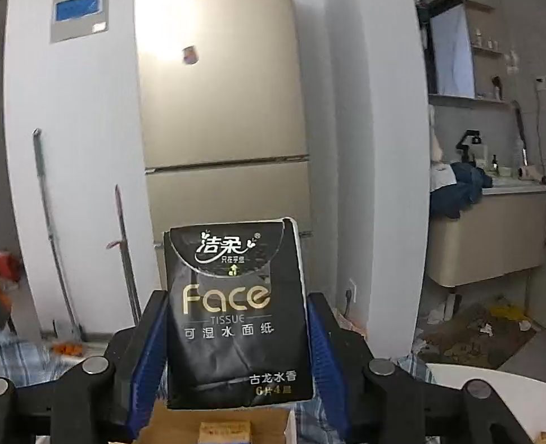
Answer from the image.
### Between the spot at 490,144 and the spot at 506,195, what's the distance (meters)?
0.59

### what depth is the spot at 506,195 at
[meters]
1.24

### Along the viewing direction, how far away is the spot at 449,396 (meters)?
0.07

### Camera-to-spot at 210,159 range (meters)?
1.05

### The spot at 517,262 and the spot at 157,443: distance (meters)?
1.69

